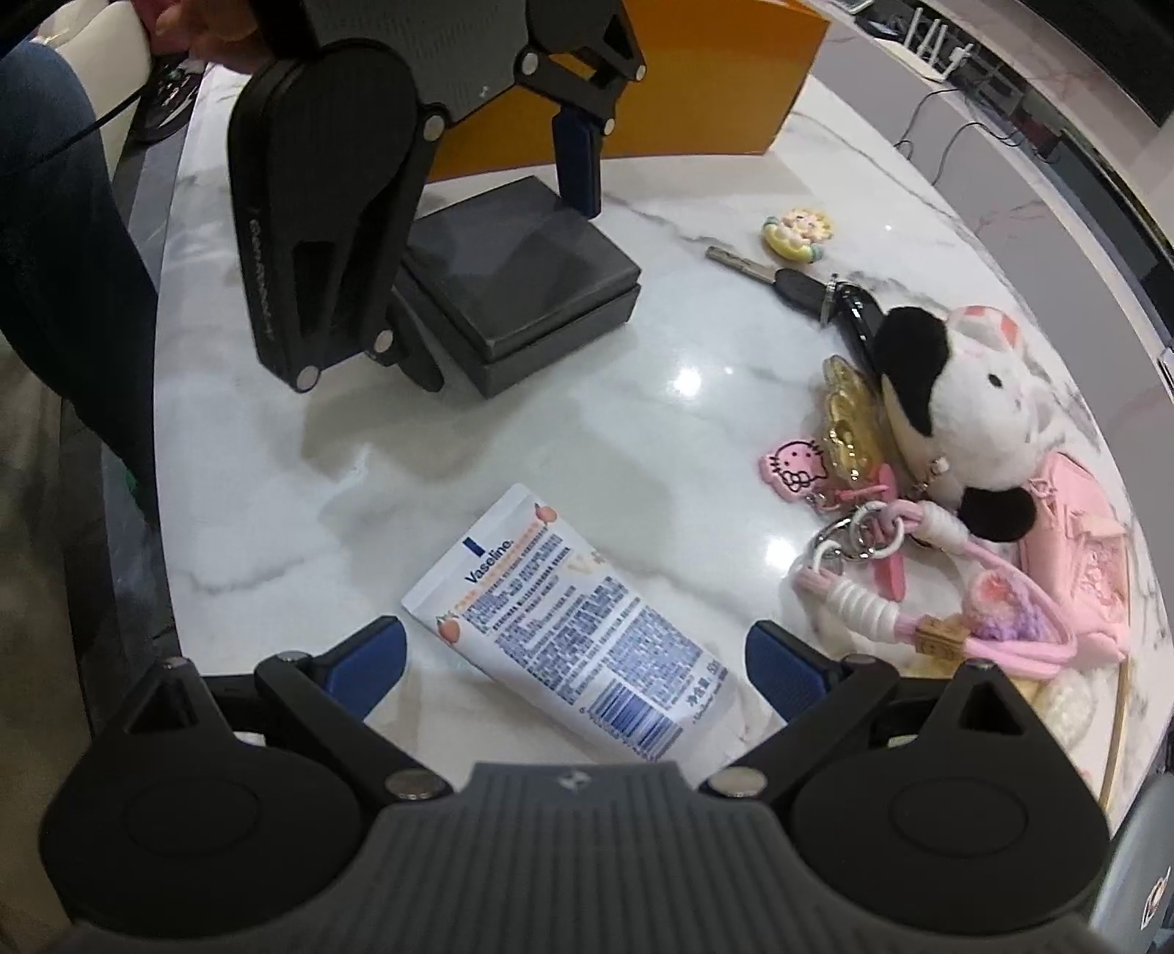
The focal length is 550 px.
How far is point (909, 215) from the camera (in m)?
0.322
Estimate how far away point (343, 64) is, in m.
0.077
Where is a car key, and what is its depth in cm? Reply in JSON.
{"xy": [797, 283], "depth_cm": 24.8}
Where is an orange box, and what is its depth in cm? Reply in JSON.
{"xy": [661, 81], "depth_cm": 22.6}
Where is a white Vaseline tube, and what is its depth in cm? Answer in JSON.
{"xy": [580, 632], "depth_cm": 15.8}
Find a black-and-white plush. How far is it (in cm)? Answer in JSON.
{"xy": [962, 390], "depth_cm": 17.2}
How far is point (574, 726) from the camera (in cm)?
15.0
